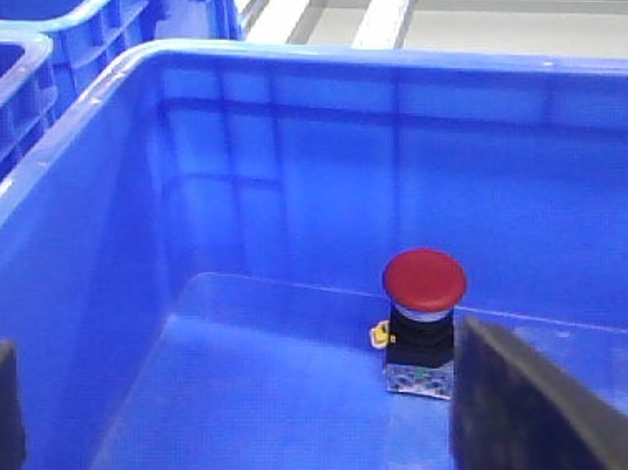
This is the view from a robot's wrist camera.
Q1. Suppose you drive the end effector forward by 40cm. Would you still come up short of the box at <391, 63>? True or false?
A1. false

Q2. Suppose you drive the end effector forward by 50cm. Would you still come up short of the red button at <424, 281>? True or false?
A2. false

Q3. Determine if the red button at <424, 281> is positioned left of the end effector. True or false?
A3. false

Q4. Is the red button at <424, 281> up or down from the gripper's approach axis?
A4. down

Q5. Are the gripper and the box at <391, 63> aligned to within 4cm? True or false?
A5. false

